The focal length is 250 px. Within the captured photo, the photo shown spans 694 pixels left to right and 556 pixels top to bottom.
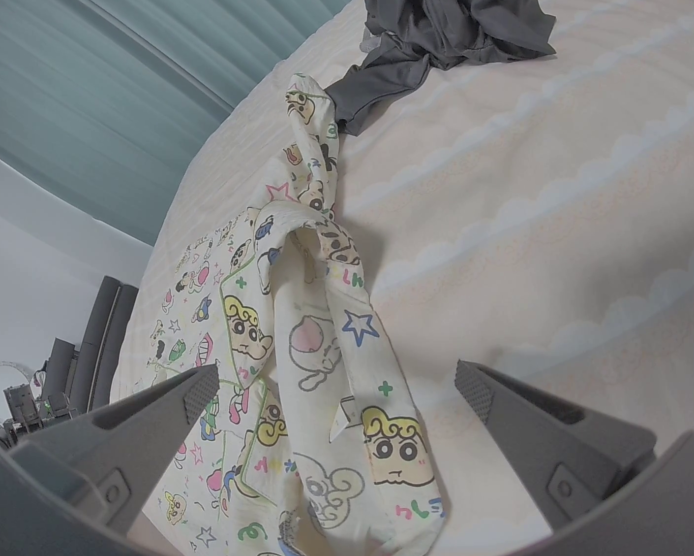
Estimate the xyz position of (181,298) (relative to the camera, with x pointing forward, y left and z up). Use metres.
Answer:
(0.408, 0.296, -0.045)

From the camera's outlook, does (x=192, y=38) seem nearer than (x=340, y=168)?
No

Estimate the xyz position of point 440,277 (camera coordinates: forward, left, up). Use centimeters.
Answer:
(15.1, -5.7, 0.0)

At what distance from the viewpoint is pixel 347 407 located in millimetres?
136

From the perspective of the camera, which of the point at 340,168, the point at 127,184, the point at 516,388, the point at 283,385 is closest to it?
the point at 516,388

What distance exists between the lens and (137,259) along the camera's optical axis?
1915 millimetres

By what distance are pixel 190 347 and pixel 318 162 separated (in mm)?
303

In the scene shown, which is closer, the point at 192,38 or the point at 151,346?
the point at 151,346

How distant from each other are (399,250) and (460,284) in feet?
0.163

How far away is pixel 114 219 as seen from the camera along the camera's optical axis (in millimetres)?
1716

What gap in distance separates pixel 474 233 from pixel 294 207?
114 millimetres

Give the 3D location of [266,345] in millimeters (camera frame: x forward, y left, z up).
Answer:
(175, 56, -49)

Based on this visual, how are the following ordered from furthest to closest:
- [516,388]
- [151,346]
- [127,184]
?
[127,184]
[151,346]
[516,388]

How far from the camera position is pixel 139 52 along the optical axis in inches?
29.77

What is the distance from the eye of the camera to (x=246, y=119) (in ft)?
2.233

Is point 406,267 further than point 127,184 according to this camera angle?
No

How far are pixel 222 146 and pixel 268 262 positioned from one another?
836mm

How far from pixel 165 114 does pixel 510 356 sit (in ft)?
6.022

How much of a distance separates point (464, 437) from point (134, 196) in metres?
2.398

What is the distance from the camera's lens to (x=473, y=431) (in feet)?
0.363

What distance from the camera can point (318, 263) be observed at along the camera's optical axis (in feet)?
0.571

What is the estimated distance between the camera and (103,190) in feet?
4.699

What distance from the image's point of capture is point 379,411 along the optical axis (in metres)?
0.137
